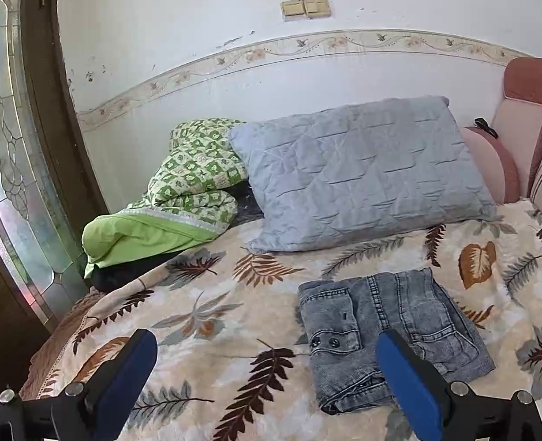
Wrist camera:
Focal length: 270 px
- Which one is closer up, the green blanket at 177,202 or the leaf-patterned bedspread at 222,393?
- The leaf-patterned bedspread.
- Tell me: pixel 365,369 or the grey quilted pillow at 358,171, which is nearer the camera?
- Pixel 365,369.
- How far away from the viewer does pixel 449,330 sit, in m?
- 0.271 metres.
- in the picture how much farther away pixel 127,440 is than pixel 104,371
Report lengths in m.
- 0.159 metres.
- What's the depth of pixel 86,133 in this frame, in m?
- 1.050 metres.
- Compute the depth of pixel 209,150 in camera coordinates. Report lengths in m.
- 0.769 metres.
